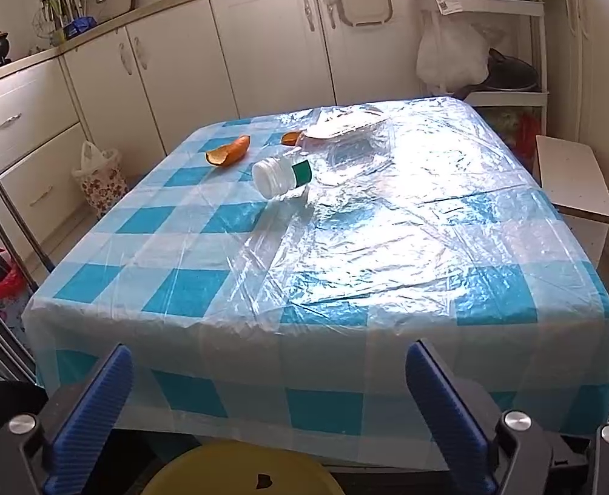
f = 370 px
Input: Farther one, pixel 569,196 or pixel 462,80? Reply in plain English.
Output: Pixel 462,80 is the farther one.
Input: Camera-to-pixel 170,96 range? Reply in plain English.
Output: Roughly 132.5 centimetres.
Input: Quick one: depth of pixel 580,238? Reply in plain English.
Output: Pixel 580,238 sits about 59.1 centimetres away.
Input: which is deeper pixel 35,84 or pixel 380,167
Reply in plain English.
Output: Pixel 35,84 is farther.
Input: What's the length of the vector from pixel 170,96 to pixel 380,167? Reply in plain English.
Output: Around 121.3 centimetres, point to point.
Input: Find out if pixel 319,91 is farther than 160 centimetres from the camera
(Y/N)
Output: N
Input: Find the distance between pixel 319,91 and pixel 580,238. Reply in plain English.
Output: roughly 98.1 centimetres
